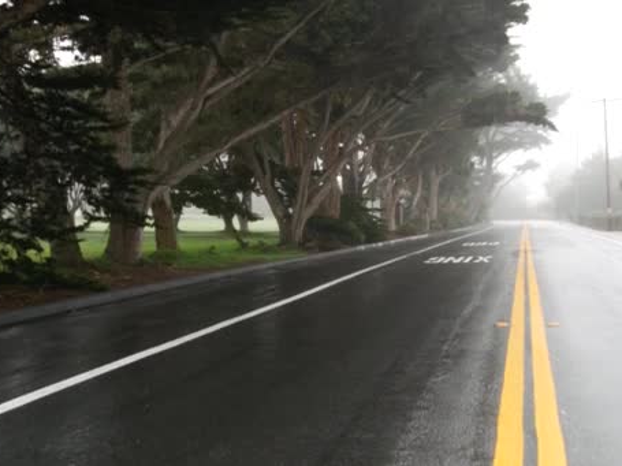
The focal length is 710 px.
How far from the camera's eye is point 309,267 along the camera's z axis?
20.7m

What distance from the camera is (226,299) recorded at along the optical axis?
12617 millimetres

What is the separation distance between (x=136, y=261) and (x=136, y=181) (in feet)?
18.8

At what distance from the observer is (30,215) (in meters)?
12.8

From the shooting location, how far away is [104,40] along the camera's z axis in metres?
11.7

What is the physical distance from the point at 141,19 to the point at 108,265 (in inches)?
301

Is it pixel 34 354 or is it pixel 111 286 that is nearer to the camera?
pixel 34 354

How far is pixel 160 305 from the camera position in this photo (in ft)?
39.7

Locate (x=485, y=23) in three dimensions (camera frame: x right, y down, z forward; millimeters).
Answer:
(4903, -5861, 19905)

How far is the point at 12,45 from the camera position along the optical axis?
15597 mm

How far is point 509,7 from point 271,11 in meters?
9.98

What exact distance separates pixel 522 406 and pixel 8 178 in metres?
9.96

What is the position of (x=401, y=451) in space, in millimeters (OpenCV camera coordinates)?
(556, 1349, 4376)

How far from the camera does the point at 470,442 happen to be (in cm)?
454

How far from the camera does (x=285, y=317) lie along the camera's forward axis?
10.1 meters

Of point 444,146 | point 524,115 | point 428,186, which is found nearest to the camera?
point 524,115

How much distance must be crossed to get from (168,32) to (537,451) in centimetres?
920

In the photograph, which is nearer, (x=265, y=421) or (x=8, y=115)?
(x=265, y=421)

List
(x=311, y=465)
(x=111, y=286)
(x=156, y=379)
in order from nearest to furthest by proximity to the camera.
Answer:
1. (x=311, y=465)
2. (x=156, y=379)
3. (x=111, y=286)

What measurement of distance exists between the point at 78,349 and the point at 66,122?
5414 millimetres

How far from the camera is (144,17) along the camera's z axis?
10.7 m

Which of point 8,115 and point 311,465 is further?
point 8,115

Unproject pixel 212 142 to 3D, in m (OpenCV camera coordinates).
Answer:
(-3.74, -3.43, 26.92)
